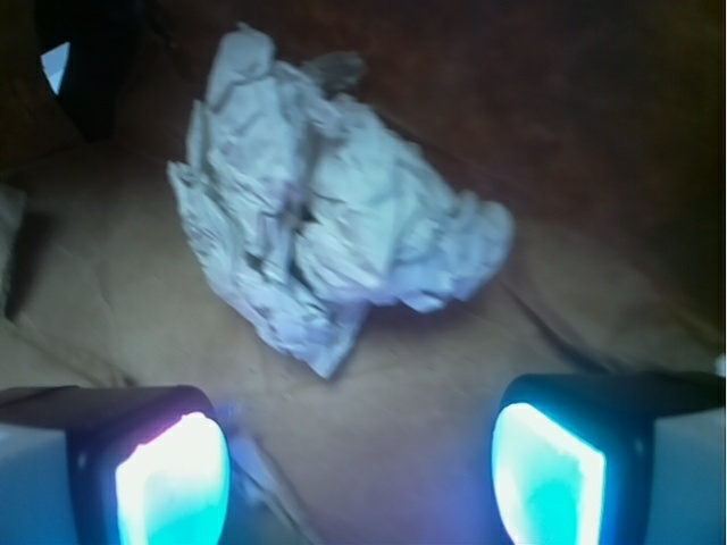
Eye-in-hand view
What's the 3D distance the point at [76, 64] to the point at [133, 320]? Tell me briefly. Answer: ~2.6 inches
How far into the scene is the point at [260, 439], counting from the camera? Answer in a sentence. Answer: That's 2.8 inches.
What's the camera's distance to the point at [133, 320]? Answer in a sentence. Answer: It's about 3.2 inches away.
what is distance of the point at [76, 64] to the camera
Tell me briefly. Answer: Maybe 3.4 inches.
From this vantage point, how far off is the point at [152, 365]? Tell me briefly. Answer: Approximately 3.0 inches.
